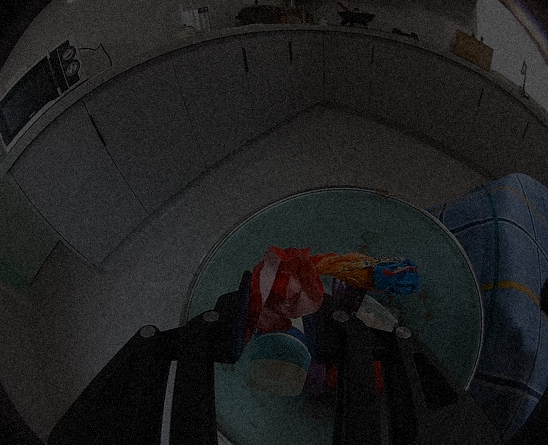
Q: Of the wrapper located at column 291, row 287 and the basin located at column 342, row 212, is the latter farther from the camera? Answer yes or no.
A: Yes.
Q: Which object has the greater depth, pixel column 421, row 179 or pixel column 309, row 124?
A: Seen from the camera, of pixel column 421, row 179 and pixel column 309, row 124 the further one is pixel column 309, row 124.
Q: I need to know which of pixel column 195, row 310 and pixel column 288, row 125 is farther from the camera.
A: Depth comparison of pixel column 195, row 310 and pixel column 288, row 125: the farther is pixel column 288, row 125.
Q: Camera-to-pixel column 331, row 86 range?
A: From where the picture was taken, pixel column 331, row 86 is about 1441 mm away.
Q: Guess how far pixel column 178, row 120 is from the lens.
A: The camera depth at pixel column 178, row 120 is 785 mm.
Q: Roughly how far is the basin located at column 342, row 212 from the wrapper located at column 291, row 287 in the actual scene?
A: Taking depth into account, the basin located at column 342, row 212 and the wrapper located at column 291, row 287 are 124 mm apart.
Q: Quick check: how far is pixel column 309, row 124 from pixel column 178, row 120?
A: Going straight from pixel column 309, row 124 to pixel column 178, row 120 covers 1003 mm.
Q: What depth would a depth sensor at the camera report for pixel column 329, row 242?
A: The camera depth at pixel column 329, row 242 is 220 mm.
